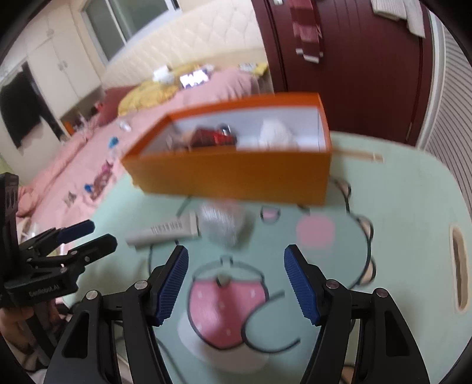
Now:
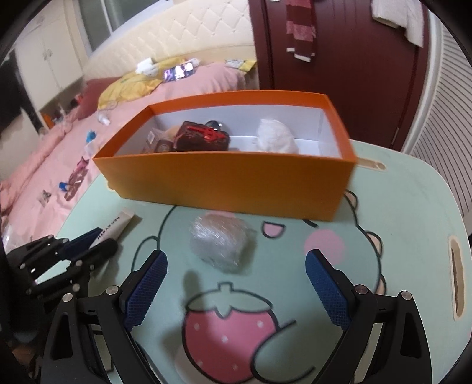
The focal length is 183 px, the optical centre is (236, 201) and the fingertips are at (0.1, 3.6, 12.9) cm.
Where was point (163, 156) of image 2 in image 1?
[180, 157]
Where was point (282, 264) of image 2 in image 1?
[275, 242]
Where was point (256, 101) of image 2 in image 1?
[260, 105]
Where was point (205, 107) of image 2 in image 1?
[217, 113]
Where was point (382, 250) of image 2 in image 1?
[372, 233]
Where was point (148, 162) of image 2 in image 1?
[167, 162]
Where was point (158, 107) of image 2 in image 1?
[175, 114]
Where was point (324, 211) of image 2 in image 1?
[315, 197]
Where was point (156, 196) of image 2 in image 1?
[174, 190]
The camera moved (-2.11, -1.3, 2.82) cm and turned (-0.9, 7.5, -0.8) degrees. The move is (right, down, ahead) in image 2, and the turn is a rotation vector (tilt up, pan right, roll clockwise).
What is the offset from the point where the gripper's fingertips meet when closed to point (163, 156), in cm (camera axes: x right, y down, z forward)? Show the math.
Same point in image 1: (180, 157)
Lens distortion: too large to triangulate
Depth by eye ≈ 12.1 cm
Right of the camera ≈ -5.2 cm
Down from the camera ≈ -3.2 cm
Offset = (right, down, depth) - fingertips = (-5.2, -3.2, 12.1) - (0.1, 3.6, 12.9) = (-5.3, -6.8, -0.8) cm
Would closing now pinch that exact spot? no
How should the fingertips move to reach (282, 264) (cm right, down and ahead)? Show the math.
Same point in image 1: (275, 242)
Lens distortion: small
Without the rotation = (275, 242) rotated by (0.9, -7.5, 0.8) degrees = (250, 239)
Shift in x = 250 - 282 = -32 px
Pixels from centre = 250 - 236 = 14 px
Depth = (focal length · move right - pixels from centre · move ahead) / shift = (183 · (-2.11) - 14 · 2.82) / (-32) = (-386.13 - 39.48) / (-32) = -425.61 / (-32) = 13.3 cm
Right of the camera ≈ 3.6 cm
Down from the camera ≈ 4.9 cm
Offset = (right, down, depth) - fingertips = (3.6, 4.9, 13.3) - (0.1, 3.6, 12.9) = (3.5, 1.3, 0.4) cm
Would closing now pinch that exact spot? maybe
